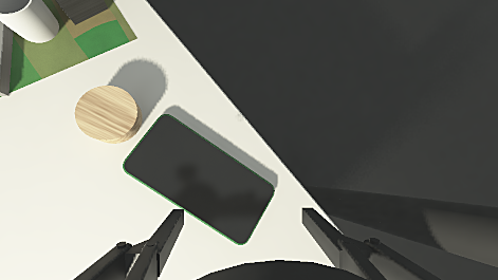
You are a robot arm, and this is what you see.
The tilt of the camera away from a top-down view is 18 degrees.
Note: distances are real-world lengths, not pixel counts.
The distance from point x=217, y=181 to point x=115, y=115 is 118 mm.
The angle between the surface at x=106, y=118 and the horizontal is 0 degrees.
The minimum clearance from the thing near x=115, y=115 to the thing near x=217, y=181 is 9 mm.
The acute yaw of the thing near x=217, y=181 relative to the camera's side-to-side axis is 33 degrees.
